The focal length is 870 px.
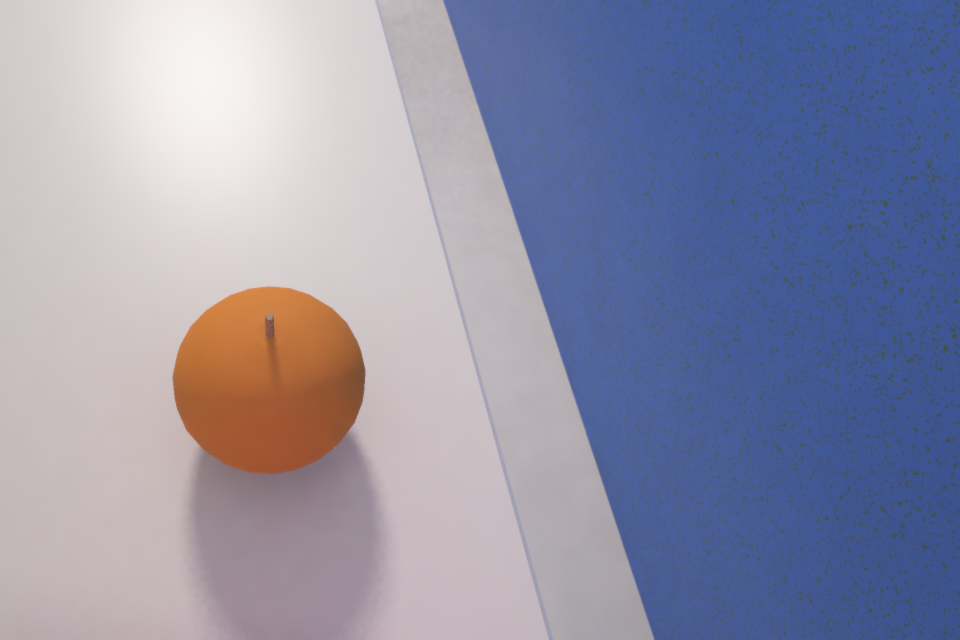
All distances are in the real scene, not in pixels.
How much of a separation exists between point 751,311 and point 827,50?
20.4 centimetres

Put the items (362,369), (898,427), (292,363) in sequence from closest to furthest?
(292,363) → (362,369) → (898,427)

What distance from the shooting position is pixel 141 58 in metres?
0.38

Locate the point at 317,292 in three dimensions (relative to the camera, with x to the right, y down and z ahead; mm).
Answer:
(-62, -11, 333)

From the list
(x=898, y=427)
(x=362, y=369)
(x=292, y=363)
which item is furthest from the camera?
(x=898, y=427)

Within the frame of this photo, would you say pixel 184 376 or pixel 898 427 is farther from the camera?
pixel 898 427

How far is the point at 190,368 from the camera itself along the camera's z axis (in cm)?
25.6

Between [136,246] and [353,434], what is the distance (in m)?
0.11

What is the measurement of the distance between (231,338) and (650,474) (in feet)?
2.25

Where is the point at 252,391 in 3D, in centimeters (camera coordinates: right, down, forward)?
(-6.6, 2.1, 25.0)

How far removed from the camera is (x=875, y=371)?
55.5 centimetres

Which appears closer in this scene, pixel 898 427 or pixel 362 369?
pixel 362 369

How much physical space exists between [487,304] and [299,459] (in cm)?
84.1

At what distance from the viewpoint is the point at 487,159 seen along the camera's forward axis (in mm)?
1237

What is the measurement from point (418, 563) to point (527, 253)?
89.1 cm

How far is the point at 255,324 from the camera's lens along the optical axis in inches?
10.14

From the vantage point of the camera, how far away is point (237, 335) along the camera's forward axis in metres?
0.26

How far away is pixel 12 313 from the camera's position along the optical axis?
30.5cm

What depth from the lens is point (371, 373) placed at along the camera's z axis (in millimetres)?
318

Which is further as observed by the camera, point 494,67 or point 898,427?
point 494,67

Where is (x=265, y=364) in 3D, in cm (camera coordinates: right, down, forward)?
(-6.2, 1.3, 25.2)

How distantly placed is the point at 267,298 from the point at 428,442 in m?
0.08

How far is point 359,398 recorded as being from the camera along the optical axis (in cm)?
27.5
